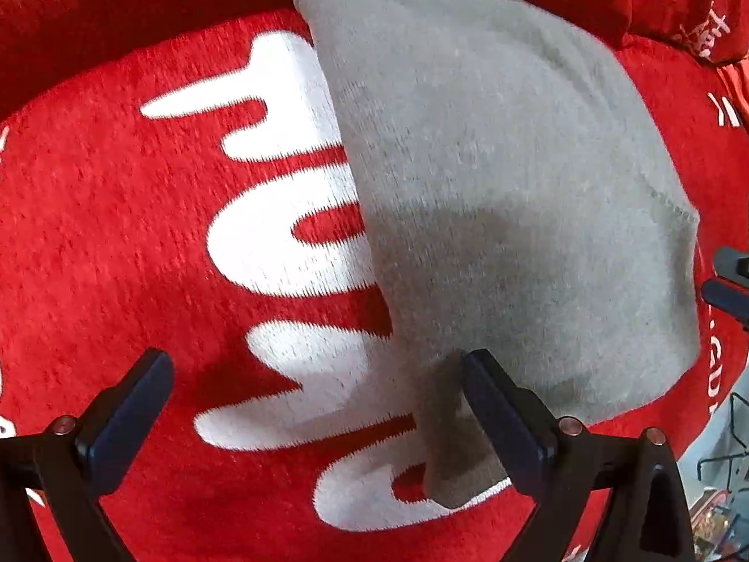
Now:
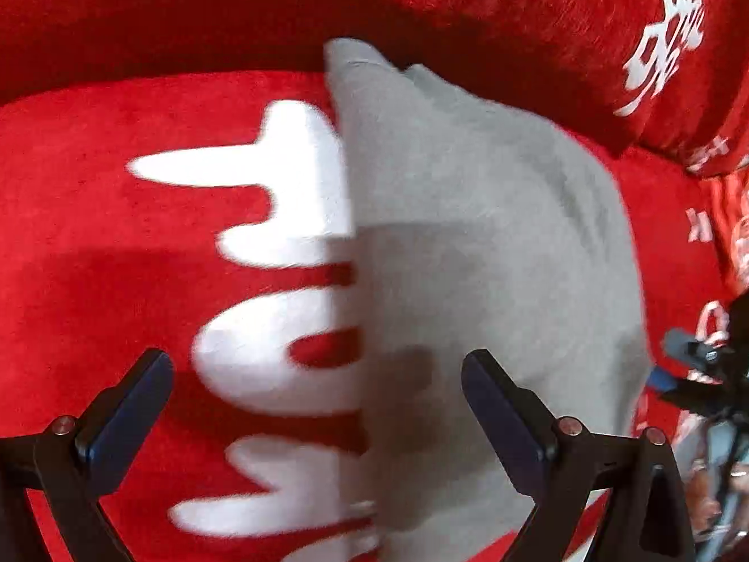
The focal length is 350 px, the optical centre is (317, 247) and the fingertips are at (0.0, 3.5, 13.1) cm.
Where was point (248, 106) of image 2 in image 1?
[234, 42]
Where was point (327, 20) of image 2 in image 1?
out of view
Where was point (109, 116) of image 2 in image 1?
[115, 82]
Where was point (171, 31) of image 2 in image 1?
out of view
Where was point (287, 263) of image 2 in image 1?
[283, 153]
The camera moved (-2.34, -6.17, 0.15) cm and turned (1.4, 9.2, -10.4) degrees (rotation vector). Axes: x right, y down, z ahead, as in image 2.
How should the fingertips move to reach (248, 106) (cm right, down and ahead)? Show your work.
Match in image 1: (234, 42)
Lens distortion: too large to triangulate
Depth by eye ≈ 20.3 cm
Right of the camera ≈ -4.3 cm
Down from the camera ≈ -8.8 cm
From the fingertips = (right, down, depth) − fingertips = (-4.3, -8.8, 20.3) − (0.0, 3.5, 13.1) = (-4.3, -12.3, 7.2) cm
Would closing now pinch that exact spot? no
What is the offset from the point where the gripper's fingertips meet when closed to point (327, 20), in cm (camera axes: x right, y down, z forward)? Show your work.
Match in image 1: out of view, so can't triangulate
Depth by eye ≈ 16.5 cm
Right of the camera ≈ 0.5 cm
Down from the camera ≈ -12.7 cm
From the fingertips = (right, down, depth) − fingertips = (0.5, -12.7, 16.5) − (0.0, 3.5, 13.1) = (0.5, -16.2, 3.4) cm
Would closing now pinch that exact spot? no
